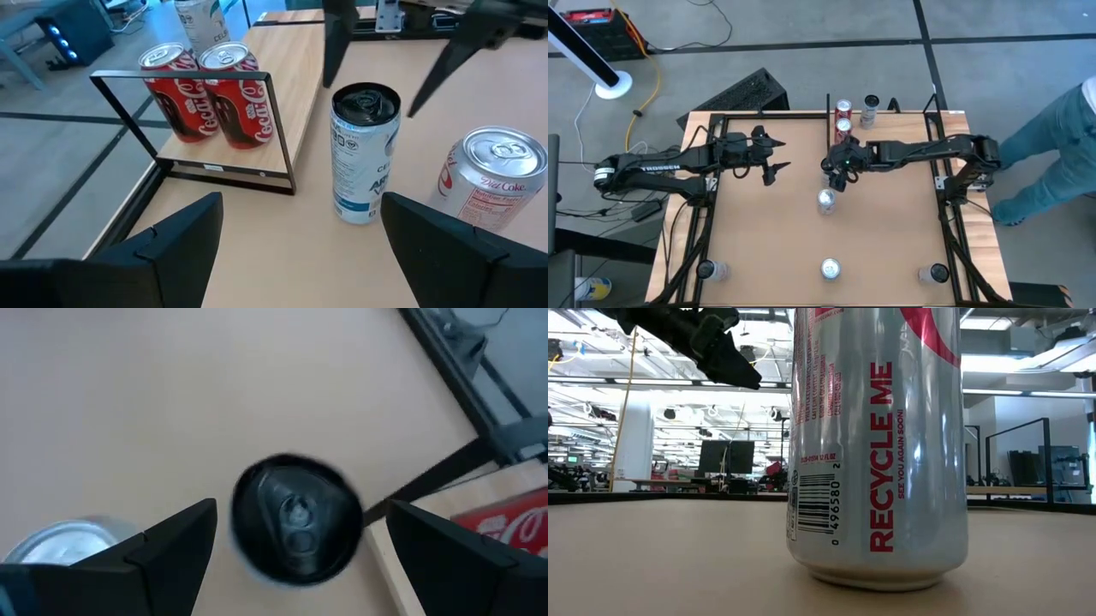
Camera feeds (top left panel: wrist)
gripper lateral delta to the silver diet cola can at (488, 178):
Right by 6.0 inches.
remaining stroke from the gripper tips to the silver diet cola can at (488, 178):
3.8 inches.
